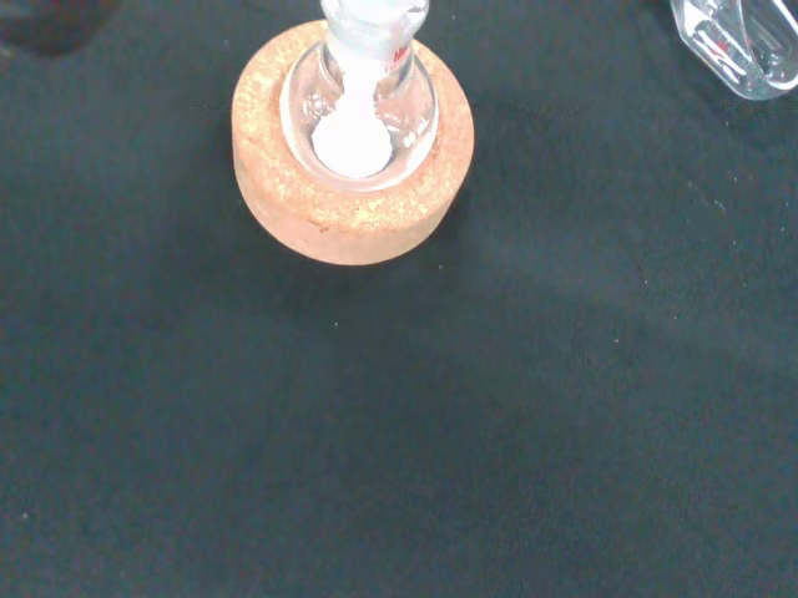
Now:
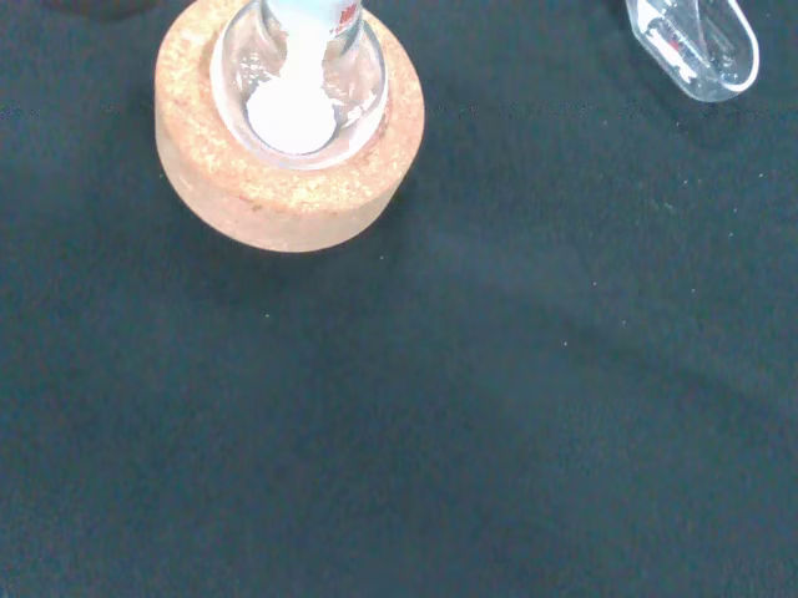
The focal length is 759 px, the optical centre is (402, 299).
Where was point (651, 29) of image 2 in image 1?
[698, 31]
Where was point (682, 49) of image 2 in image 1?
[730, 49]
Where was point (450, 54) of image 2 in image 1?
[499, 70]
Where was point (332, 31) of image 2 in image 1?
[387, 70]
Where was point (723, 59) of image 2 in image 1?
[772, 57]
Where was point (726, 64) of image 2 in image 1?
[774, 62]
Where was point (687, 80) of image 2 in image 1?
[736, 80]
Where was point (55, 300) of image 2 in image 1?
[154, 317]
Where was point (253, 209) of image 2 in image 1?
[321, 231]
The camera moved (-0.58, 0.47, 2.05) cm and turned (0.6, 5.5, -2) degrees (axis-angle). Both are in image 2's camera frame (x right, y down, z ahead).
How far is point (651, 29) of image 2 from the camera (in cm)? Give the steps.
In image 1: (698, 31)
Lens distortion: small
Corrected for the turn = (698, 31) rotated by (-0.6, -5.5, 2) degrees = (625, 57)
Parallax in y = 57 - 29 = 28 px
Pixels from centre = 57 - 299 = -242 px
Depth = (focal length · move down - pixels from centre · move ahead) / parallax = (759 · 0.47 - (-242) · 2.05) / 28 = (356.73 - (-496.1)) / 28 = 852.83 / 28 = 30.5 cm
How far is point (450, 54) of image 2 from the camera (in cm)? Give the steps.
In image 1: (499, 70)
Lens distortion: small
Corrected for the turn = (499, 70) rotated by (-0.6, -5.5, 2) degrees = (433, 83)
Parallax in y = 83 - 54 = 29 px
Pixels from centre = 83 - 299 = -216 px
Depth = (focal length · move down - pixels from centre · move ahead) / parallax = (759 · 0.47 - (-216) · 2.05) / 29 = (356.73 - (-442.8)) / 29 = 799.53 / 29 = 27.6 cm
